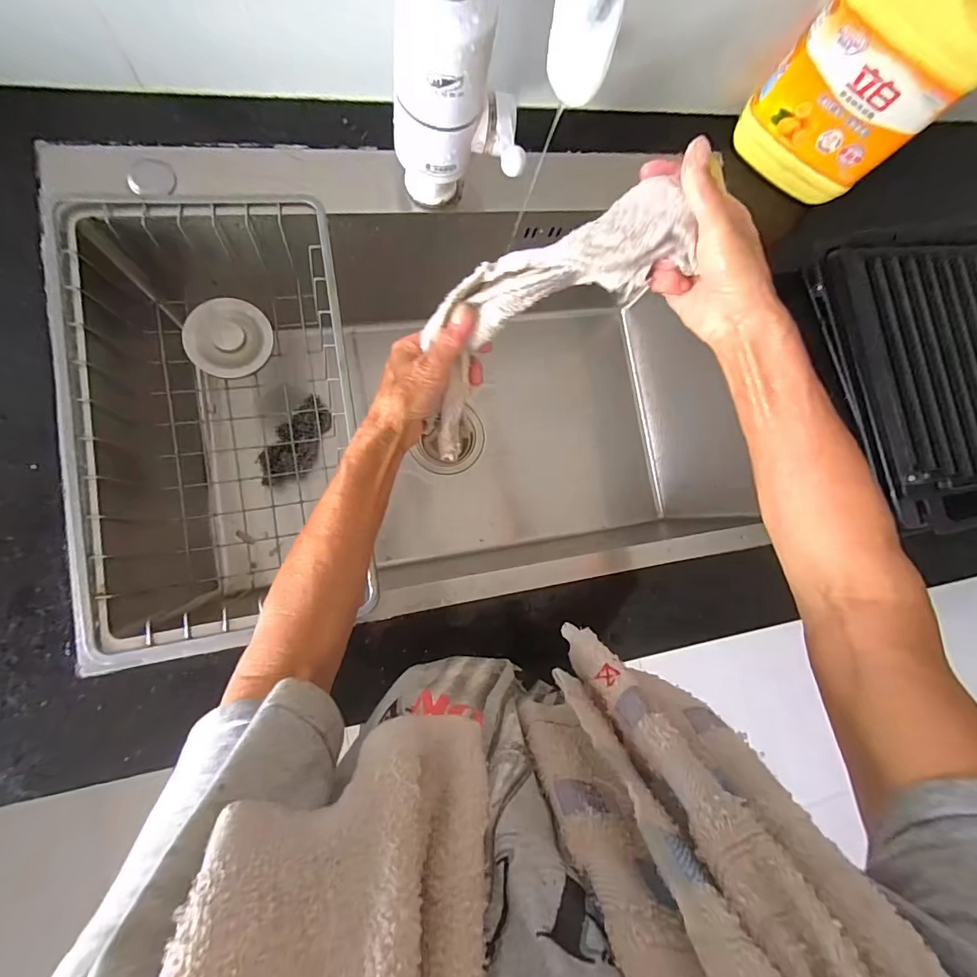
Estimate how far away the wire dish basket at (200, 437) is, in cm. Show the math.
Edges: (179, 201), (215, 652)
Real span ≈ 43.5 cm
Span in pixels = √((215 - 179)² + (652 - 201)²) = 452 px
Focal length ≈ 460 px
Depth = focal length × real span / span in pixels = 460 × 43.5 / 452 = 44.3 cm
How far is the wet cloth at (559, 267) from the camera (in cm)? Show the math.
Edges: (436, 418), (693, 217)
Real span ≈ 24.5 cm
Span in pixels = √((693 - 436)² + (418 - 217)²) = 326 px
Depth = focal length × real span / span in pixels = 460 × 24.5 / 326 = 34.6 cm
